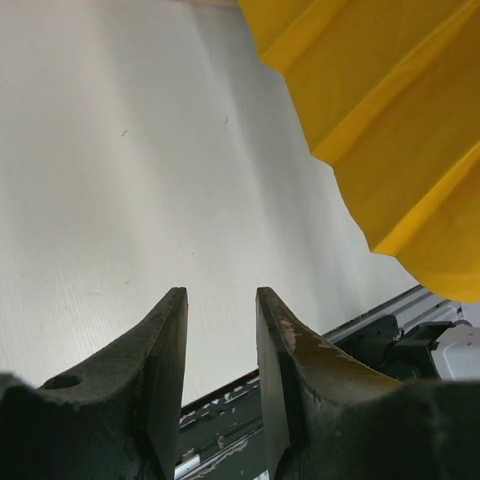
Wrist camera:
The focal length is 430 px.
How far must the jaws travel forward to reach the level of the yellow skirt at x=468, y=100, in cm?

around 14.9 cm

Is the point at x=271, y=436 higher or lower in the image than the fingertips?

lower

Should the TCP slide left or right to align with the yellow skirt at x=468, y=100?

right

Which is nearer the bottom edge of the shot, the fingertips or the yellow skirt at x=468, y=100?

the fingertips

